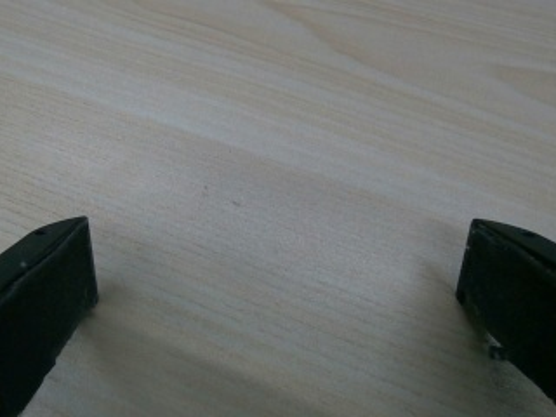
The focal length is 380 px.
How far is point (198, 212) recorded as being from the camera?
113 mm

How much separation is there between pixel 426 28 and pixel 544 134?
6.1 cm

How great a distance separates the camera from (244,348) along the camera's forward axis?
0.321 ft

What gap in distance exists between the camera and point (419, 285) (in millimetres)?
111

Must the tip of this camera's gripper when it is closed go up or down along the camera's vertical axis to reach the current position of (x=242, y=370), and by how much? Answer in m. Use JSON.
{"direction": "down", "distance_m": 0.033}

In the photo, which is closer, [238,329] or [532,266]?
[532,266]

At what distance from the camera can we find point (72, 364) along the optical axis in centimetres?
9.0

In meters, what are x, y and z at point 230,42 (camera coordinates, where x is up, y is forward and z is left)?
(0.065, 0.145, 0.019)

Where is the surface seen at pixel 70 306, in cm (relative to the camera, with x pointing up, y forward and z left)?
(-2.0, 7.3, 4.2)

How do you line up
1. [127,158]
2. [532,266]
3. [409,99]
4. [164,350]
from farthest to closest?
[409,99], [127,158], [164,350], [532,266]

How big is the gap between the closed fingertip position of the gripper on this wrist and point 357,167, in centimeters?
3.7

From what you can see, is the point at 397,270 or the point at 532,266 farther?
the point at 397,270

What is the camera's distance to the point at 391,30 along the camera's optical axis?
0.157 metres

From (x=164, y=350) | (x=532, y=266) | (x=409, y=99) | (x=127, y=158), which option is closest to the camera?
(x=532, y=266)

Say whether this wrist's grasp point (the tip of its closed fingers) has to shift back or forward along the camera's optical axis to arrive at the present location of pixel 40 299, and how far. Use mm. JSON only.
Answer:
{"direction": "back", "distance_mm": 50}

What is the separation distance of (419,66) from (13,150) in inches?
5.85

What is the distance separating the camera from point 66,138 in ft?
0.391

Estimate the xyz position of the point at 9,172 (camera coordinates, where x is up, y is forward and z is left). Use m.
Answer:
(0.011, 0.111, 0.085)

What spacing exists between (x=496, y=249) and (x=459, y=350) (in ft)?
0.117

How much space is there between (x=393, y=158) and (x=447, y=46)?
0.204 ft

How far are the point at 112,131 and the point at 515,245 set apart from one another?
0.382ft

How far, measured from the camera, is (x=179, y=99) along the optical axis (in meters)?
0.131

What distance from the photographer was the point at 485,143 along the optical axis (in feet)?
0.446

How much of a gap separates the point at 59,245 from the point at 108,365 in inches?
1.57

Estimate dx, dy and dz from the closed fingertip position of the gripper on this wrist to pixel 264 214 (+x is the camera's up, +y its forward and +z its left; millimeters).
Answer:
(7, 3, 2)

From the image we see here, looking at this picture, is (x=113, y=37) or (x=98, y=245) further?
(x=113, y=37)

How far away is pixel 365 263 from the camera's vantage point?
11.2 centimetres
